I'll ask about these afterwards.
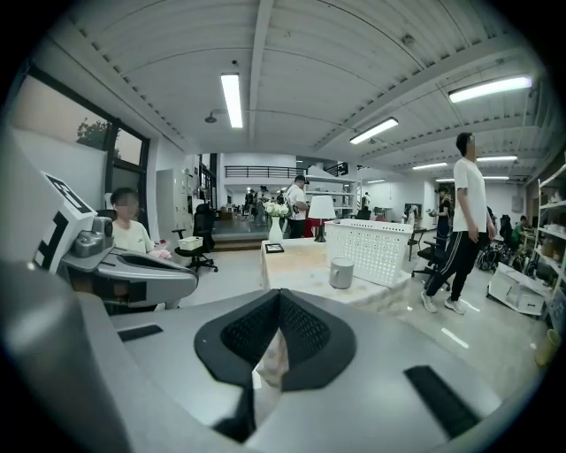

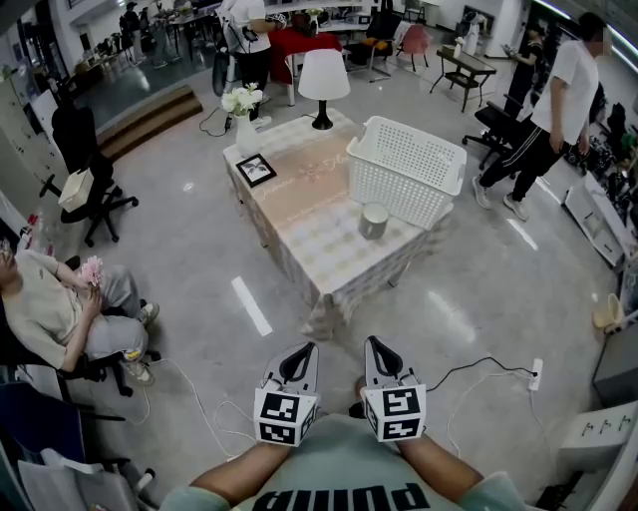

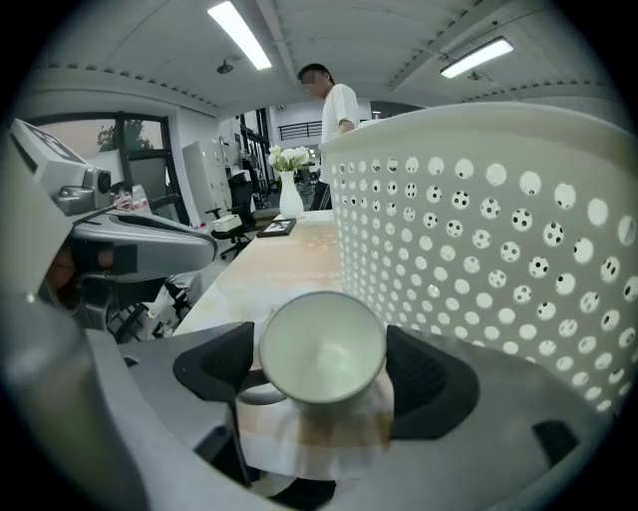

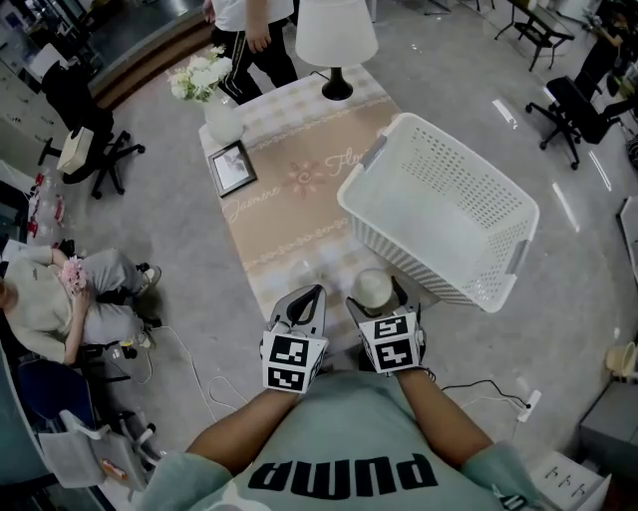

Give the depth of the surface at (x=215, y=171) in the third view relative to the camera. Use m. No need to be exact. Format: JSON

{"result_m": 2.1}

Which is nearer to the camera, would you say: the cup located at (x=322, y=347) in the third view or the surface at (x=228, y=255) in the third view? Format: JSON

{"result": "cup located at (x=322, y=347) in the third view"}

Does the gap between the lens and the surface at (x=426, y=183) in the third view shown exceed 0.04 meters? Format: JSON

{"result": true}

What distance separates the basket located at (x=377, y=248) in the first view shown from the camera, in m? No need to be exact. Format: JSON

{"result_m": 0.4}

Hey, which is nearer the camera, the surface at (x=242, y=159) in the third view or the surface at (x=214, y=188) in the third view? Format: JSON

{"result": "surface at (x=214, y=188) in the third view"}

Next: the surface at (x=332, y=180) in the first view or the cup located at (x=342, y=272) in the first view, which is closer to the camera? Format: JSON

{"result": "cup located at (x=342, y=272) in the first view"}

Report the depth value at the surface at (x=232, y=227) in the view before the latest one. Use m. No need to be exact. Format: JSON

{"result_m": 1.8}

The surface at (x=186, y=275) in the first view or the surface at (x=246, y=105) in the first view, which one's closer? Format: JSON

{"result": "surface at (x=186, y=275) in the first view"}

